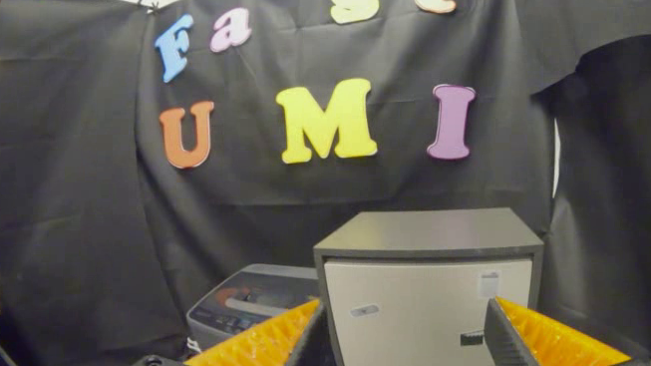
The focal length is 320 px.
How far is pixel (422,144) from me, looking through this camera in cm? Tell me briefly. I'd say 111.0 cm.
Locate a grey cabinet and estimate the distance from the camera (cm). (428,334), 54.7 cm
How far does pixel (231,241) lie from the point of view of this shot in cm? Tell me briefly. 130.9 cm, roughly.
